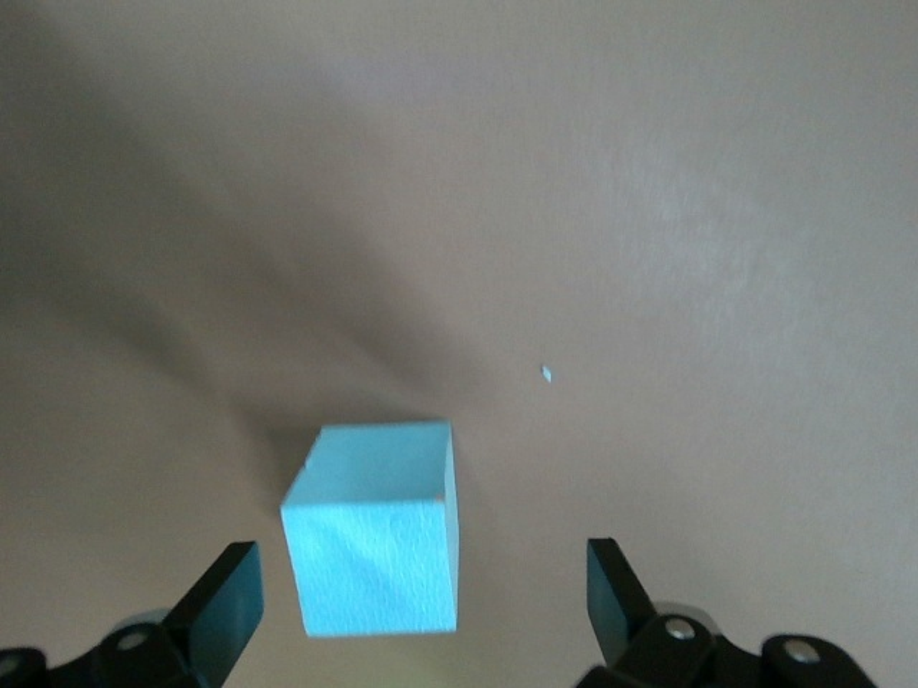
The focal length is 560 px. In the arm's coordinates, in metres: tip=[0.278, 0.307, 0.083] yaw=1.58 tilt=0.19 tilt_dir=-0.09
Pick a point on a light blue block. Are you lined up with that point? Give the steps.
Light blue block: at (367, 509)
Where the gripper would land: (431, 490)
Error right in the picture ≈ -0.021 m
Error up in the picture ≈ -0.002 m
Picture right, in the arm's axes = (cos(yaw), sin(yaw)) = (cos(1.58), sin(1.58)) = (-0.009, 1.000)
Picture up, in the arm's axes = (-sin(yaw), cos(yaw)) = (-1.000, -0.009)
Move = error right · picture right + error up · picture up = -0.021 · (-0.009, 1.000) + (-0.002) · (-1.000, -0.009) = (0.002, -0.021) m
New position = tip + move = (0.278, 0.307) + (0.002, -0.021) = (0.280, 0.286) m
Distance to move = √(0.002² + (-0.021)²) = 0.021 m
Lined up (within 0.02 m)? 0.021 ≥ 0.02, so no
